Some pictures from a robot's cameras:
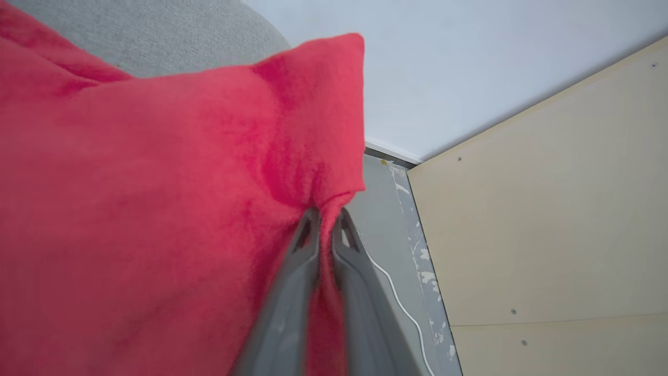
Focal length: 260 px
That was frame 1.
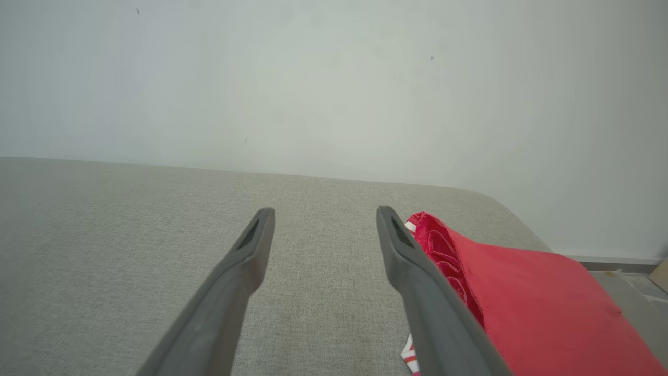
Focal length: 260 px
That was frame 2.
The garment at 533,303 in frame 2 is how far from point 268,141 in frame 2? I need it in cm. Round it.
About 54 cm.

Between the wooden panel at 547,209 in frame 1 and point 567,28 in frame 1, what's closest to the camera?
Point 567,28 in frame 1.

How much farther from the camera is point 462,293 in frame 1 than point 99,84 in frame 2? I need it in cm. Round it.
31 cm.

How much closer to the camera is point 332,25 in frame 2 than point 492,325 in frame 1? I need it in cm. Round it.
27 cm.

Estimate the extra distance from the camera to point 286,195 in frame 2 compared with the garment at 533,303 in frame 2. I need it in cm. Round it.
About 17 cm.

